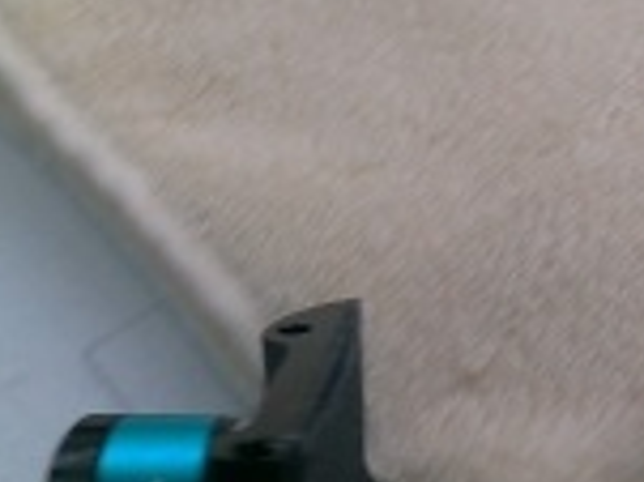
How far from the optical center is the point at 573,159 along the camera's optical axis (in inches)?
5.46

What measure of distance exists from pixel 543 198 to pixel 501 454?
4.8 cm

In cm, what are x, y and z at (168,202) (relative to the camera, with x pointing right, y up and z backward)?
(-1.9, 0.5, -12.6)

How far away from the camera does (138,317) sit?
144mm

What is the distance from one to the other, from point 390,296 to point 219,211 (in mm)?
26

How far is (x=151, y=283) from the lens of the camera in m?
0.148

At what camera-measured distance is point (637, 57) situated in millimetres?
157

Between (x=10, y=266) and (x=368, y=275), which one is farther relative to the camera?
(x=10, y=266)

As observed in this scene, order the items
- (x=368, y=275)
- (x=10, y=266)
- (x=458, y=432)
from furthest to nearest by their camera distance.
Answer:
(x=10, y=266) > (x=368, y=275) > (x=458, y=432)

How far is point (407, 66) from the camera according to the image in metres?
0.157

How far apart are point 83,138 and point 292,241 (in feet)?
0.100

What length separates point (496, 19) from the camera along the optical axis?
16.3 cm

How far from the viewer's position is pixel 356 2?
168 millimetres

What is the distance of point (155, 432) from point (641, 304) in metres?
0.066

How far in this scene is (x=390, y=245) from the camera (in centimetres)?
12.6

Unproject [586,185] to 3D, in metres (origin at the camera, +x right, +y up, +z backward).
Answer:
(0.039, 0.008, -0.134)

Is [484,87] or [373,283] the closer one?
[373,283]

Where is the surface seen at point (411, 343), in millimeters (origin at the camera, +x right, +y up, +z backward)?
(11, -13, -112)

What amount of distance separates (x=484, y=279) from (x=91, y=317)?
2.39 inches

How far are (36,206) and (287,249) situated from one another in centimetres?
5.5

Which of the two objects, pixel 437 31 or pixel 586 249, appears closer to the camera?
pixel 586 249

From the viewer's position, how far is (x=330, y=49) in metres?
0.160

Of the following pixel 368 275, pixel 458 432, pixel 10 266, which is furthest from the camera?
pixel 10 266
